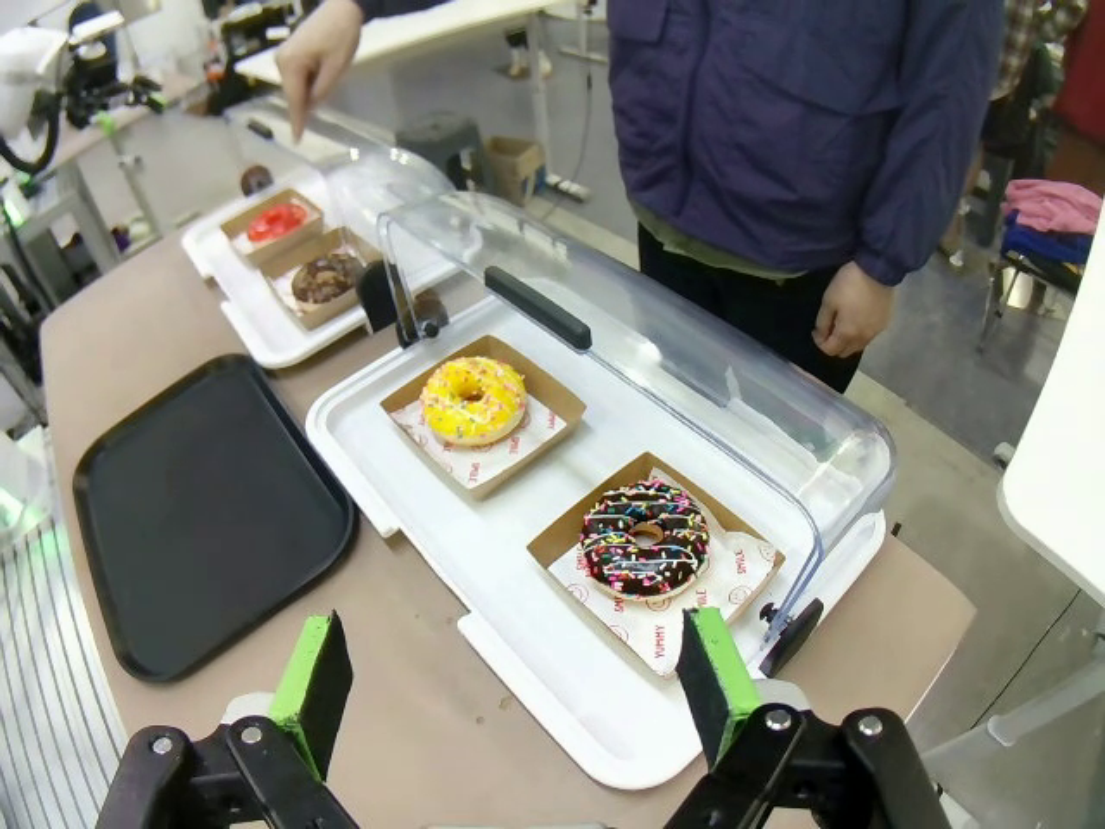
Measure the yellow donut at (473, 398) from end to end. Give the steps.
Actual size ≈ 9.2 cm
Edges: (422, 401), (525, 401)
Apparent size = 525 − 422 = 103 px
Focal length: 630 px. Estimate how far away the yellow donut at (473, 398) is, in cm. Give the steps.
Depth = focal length × actual size / apparent size = 630 × 9.2 / 103 = 56.3 cm
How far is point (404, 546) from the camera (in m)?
0.493
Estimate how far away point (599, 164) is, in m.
2.332
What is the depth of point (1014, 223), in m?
1.445
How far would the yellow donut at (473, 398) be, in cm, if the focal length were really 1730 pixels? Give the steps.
Depth = focal length × actual size / apparent size = 1730 × 9.2 / 103 = 154.5 cm
